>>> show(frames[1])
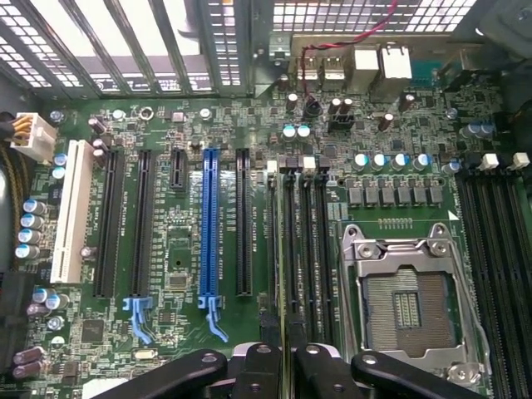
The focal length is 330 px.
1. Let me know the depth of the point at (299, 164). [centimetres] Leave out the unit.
20.7
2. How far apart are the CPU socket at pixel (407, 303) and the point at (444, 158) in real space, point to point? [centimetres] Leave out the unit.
10.0
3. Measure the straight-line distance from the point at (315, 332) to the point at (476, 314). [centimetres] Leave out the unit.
9.8
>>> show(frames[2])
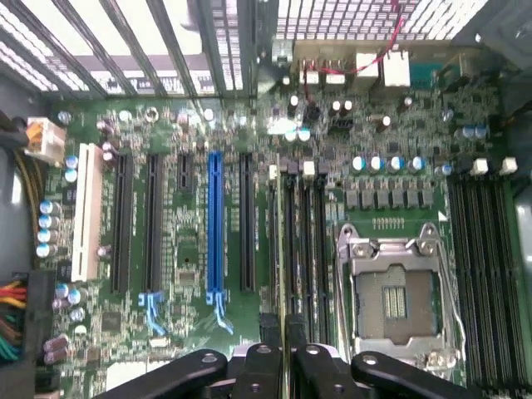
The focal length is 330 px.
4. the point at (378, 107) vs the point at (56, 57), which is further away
point at (378, 107)
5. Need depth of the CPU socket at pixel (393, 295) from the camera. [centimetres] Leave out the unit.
21.3
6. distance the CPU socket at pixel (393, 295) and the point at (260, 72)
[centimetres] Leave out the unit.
17.5
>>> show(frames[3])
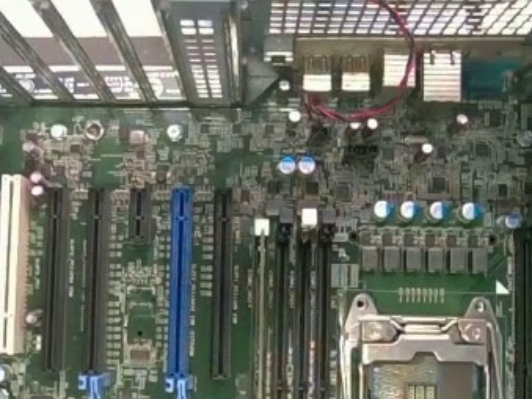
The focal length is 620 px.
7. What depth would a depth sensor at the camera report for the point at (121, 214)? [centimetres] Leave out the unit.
30.4
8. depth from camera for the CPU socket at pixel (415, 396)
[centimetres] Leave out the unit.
29.0
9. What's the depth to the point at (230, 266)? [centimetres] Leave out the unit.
29.9
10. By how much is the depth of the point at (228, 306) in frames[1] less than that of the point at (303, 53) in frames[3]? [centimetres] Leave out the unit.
10.5
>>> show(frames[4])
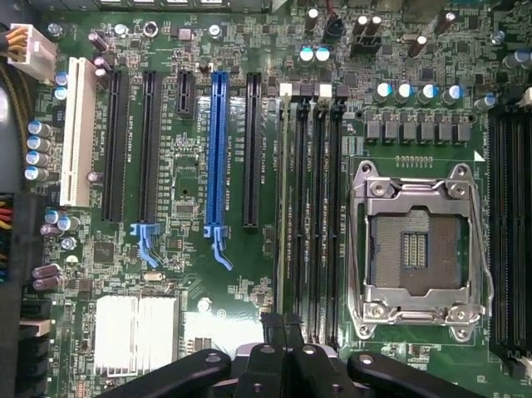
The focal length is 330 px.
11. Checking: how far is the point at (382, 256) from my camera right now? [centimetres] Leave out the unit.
18.8
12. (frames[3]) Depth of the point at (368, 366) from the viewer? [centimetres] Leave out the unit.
29.1
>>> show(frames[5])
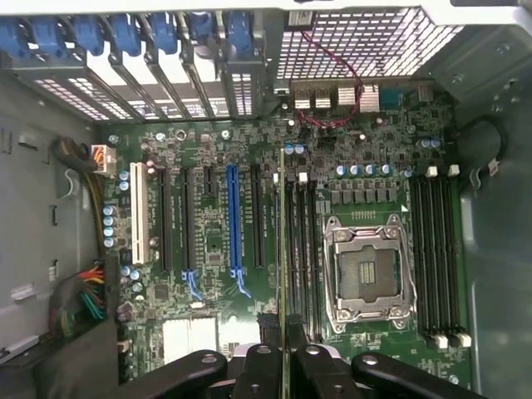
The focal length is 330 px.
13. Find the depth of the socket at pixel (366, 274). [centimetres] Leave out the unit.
29.2
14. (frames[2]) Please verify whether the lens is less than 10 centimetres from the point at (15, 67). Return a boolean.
False
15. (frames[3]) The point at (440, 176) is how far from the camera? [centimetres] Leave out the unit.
31.1
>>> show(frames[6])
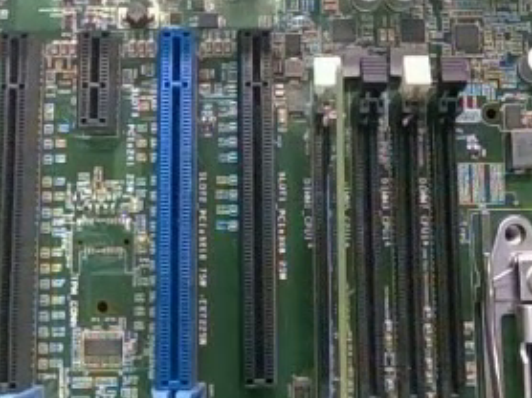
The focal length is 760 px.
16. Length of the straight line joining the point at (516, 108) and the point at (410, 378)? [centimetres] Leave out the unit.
7.7
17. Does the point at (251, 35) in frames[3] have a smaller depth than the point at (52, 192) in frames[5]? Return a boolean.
False
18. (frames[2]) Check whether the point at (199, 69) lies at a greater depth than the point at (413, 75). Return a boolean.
False
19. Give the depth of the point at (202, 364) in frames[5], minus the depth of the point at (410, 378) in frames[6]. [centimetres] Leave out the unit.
-10.1
